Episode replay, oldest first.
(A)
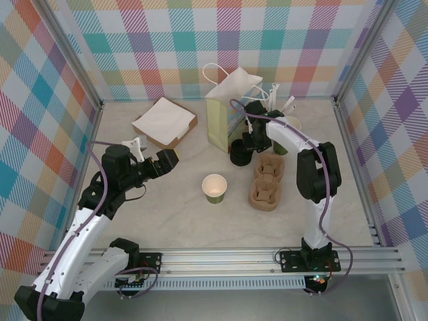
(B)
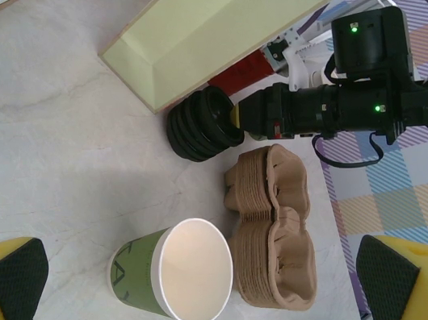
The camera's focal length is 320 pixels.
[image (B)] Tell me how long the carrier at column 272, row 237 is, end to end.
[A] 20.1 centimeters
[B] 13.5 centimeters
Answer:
A
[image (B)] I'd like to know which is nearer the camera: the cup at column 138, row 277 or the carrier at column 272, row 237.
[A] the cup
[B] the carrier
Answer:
A
